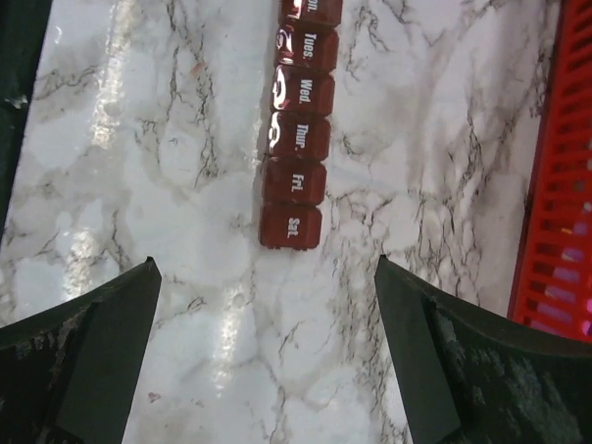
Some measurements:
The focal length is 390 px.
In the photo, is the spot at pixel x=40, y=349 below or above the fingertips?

The spot at pixel x=40, y=349 appears below the fingertips in the photo.

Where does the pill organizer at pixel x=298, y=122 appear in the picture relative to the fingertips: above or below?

In the picture, the pill organizer at pixel x=298, y=122 is above the fingertips.

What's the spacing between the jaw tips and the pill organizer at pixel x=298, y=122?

I'd put it at 4.9 inches.

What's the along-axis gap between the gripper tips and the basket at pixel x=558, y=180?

4.6 inches more.

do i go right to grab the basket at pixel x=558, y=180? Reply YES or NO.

YES

